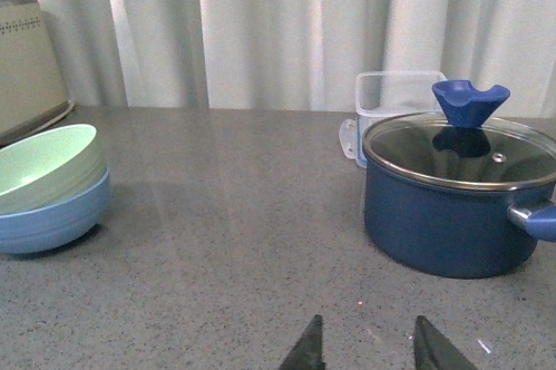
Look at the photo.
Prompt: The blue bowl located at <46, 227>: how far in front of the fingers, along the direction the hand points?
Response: 0.242 metres

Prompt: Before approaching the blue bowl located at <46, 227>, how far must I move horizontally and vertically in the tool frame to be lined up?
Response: 0.241 metres to the left, then 0.116 metres down

